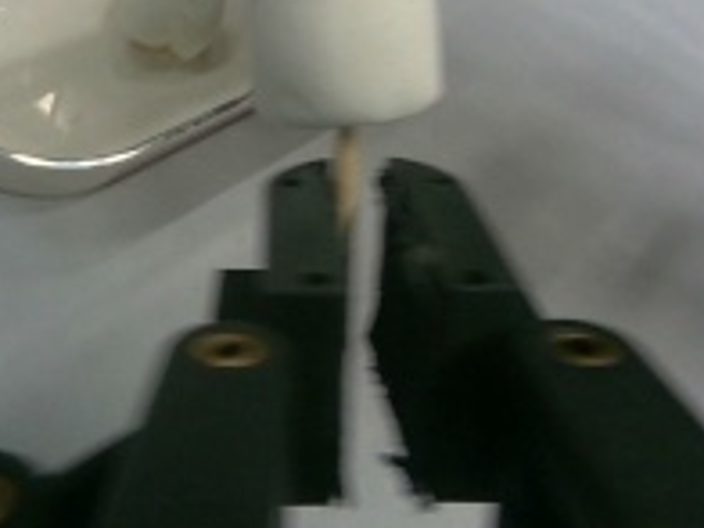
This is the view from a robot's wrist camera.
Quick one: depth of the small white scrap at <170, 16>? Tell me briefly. Somewhere near 19.1 centimeters.
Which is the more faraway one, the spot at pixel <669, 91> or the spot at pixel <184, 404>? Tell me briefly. The spot at pixel <669, 91>, by depth.
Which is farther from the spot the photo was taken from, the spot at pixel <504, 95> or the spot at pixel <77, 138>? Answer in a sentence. The spot at pixel <504, 95> sits farther back.
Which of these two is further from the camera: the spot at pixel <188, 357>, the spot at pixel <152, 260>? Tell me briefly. The spot at pixel <152, 260>, I'd say.
